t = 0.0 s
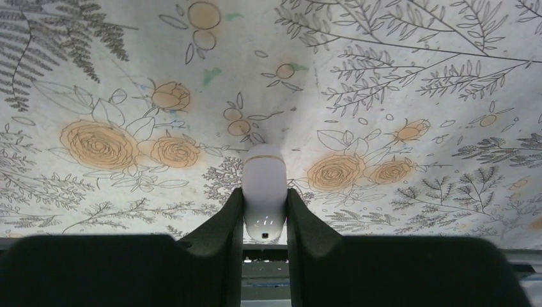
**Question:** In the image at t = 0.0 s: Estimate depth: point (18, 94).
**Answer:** 12.8 cm

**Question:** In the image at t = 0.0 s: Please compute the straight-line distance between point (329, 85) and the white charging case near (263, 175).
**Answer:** 5.7 cm

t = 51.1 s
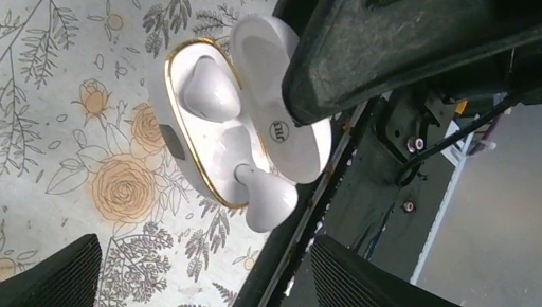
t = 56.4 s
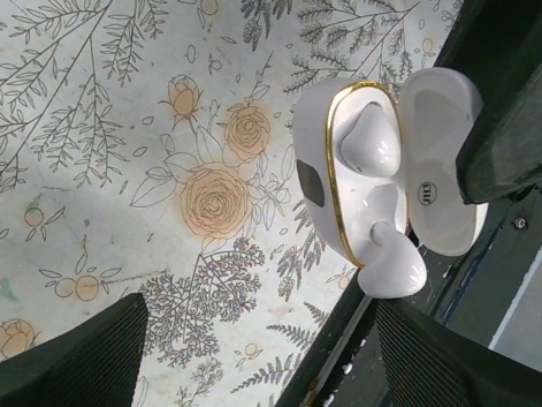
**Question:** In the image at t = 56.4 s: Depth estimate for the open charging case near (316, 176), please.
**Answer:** 13.5 cm

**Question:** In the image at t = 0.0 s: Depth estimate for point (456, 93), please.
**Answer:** 15.0 cm

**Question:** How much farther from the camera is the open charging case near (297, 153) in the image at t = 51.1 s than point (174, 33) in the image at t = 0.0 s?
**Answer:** 2.6 cm

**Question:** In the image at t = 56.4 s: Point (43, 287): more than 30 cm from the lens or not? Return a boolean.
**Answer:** False

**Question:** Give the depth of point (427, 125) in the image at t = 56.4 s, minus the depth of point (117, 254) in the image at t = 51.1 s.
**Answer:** -12.6 cm

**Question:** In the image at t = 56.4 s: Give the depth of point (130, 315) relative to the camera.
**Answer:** 12.9 cm

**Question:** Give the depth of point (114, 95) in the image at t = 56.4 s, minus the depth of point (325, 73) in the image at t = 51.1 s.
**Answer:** 10.9 cm

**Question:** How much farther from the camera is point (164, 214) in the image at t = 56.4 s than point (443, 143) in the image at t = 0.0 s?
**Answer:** 7.5 cm

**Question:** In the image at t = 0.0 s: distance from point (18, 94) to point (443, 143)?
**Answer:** 23.8 cm

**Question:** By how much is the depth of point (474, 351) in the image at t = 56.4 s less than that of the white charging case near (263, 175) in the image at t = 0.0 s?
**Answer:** 3.0 cm

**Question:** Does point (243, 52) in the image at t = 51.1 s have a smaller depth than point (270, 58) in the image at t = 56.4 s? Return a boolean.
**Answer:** True

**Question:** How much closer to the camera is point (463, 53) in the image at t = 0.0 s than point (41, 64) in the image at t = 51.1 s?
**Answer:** 10.3 cm

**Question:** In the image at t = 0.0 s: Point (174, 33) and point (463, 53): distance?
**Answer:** 13.5 cm

